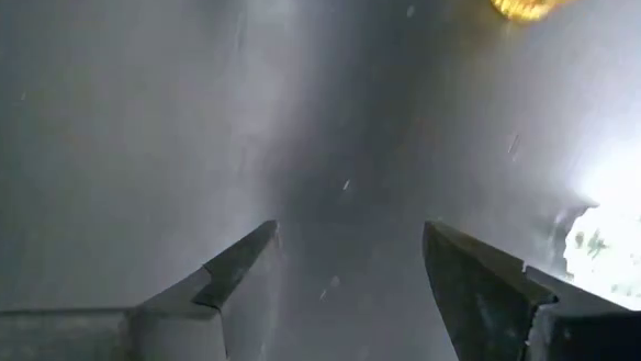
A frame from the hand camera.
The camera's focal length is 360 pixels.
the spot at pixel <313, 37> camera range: 25 cm.
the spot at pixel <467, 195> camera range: 27 cm.
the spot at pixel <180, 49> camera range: 24 cm.
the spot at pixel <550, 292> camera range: 6 cm.
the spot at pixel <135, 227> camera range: 24 cm.
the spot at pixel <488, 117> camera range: 27 cm.
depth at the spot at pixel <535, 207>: 27 cm.
